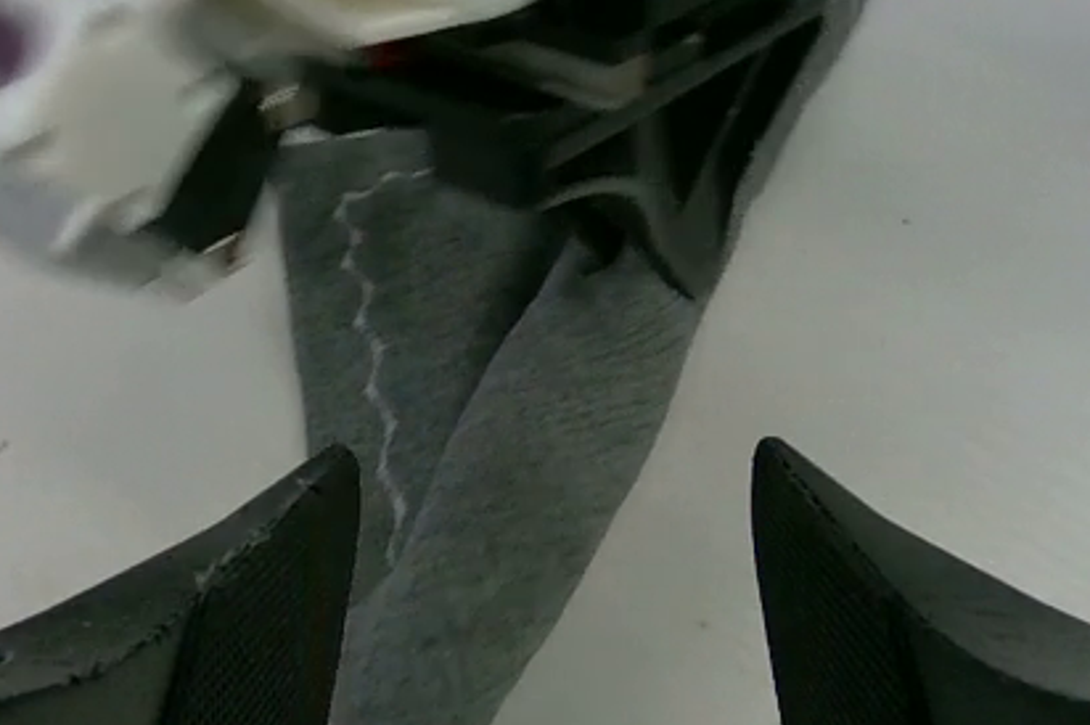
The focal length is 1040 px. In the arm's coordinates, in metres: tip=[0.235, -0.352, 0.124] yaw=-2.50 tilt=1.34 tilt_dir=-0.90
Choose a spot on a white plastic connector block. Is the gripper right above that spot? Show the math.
White plastic connector block: pixel (93, 146)
Where the gripper would land: (612, 619)
Gap right in the picture ≈ -0.043 m
Gap up in the picture ≈ 0.021 m
Picture right, in the arm's axes = (cos(yaw), sin(yaw)) = (cos(-2.50), sin(-2.50)) = (-0.801, -0.598)
Picture up, in the arm's axes = (-sin(yaw), cos(yaw)) = (0.598, -0.801)
Move = gap right × picture right + gap up × picture up = -0.043 × (-0.801, -0.598) + 0.021 × (0.598, -0.801) = (0.047, 0.009) m
Goal = tip + move = (0.235, -0.352) + (0.047, 0.009) = (0.282, -0.343) m
Distance to move = √(0.047² + 0.009²) = 0.048 m
Lined up (within 0.02 m)? 0.048 ≥ 0.02, so no
